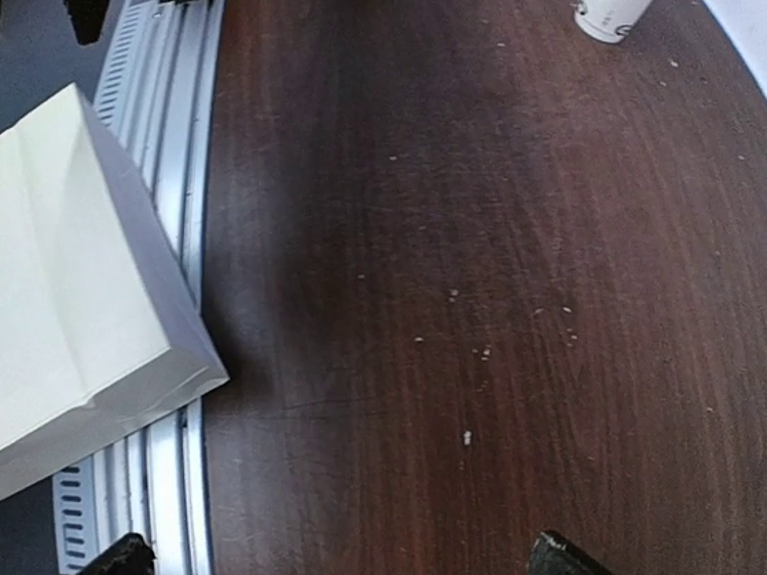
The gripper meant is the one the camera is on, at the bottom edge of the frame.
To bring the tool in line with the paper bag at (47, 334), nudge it left.
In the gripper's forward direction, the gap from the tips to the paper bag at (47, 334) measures 12.8 cm.
